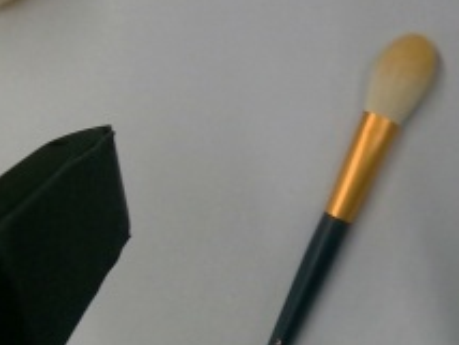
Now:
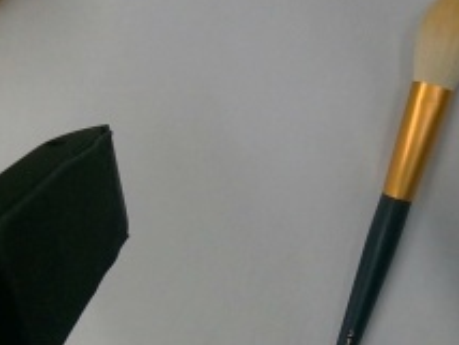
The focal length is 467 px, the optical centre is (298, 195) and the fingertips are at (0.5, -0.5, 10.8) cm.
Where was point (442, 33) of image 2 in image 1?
[392, 70]
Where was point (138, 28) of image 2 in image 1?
[139, 39]
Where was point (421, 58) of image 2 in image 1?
[373, 92]
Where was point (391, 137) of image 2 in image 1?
[339, 160]
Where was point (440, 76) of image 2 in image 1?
[388, 109]
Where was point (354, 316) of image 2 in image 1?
[285, 325]
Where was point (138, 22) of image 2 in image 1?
[140, 33]
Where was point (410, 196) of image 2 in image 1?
[349, 216]
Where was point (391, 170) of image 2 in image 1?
[335, 191]
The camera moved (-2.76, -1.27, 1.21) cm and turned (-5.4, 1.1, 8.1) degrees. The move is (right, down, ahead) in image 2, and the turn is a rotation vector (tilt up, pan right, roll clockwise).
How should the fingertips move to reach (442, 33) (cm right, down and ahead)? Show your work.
Match in image 1: (392, 70)
Lens distortion: small
With the camera's turn undone = (392, 70) rotated by (5.4, -1.1, -8.1) degrees = (363, 10)
Shift in x = 363 − 442 = -79 px
Pixels from centre = 363 − 298 = 65 px
Depth = (focal length × move right − pixels from centre × move ahead) / shift = (467 × (-2.76) − 65 × 1.21) / (-79) = (-1288.92 − 78.65) / (-79) = -1367.57 / (-79) = 17.3 cm
Right of the camera = (x − centre x) × depth / focal length = (442 − 298) × 17.3 / 467 = 5.3 cm
Down from the camera = (y − centre y) × depth / focal length = (33 − 195) × 17.3 / 467 = -6.0 cm
From the fingertips = (right, down, depth) − fingertips = (5.3, -6.0, 17.3) − (0.5, -0.5, 10.8) = (4.8, -5.5, 6.5) cm
Between the fingers? no
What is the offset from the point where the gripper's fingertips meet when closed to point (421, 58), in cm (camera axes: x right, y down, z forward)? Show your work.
Match in image 1: (373, 92)
Lens distortion: small
With the camera's turn undone = (373, 92) rotated by (5.4, -1.1, -8.1) degrees = (347, 36)
Shift in x = 347 − 421 = -74 px
Pixels from centre = 347 − 298 = 49 px
Depth = (focal length × move right − pixels from centre × move ahead) / shift = (467 × (-2.76) − 49 × 1.21) / (-74) = (-1288.92 − 59.29) / (-74) = -1348.21 / (-74) = 18.2 cm
Right of the camera = (x − centre x) × depth / focal length = (421 − 298) × 18.2 / 467 = 4.8 cm
Down from the camera = (y − centre y) × depth / focal length = (58 − 195) × 18.2 / 467 = -5.3 cm
From the fingertips = (right, down, depth) − fingertips = (4.8, -5.3, 18.2) − (0.5, -0.5, 10.8) = (4.3, -4.8, 7.4) cm
Between the fingers? no
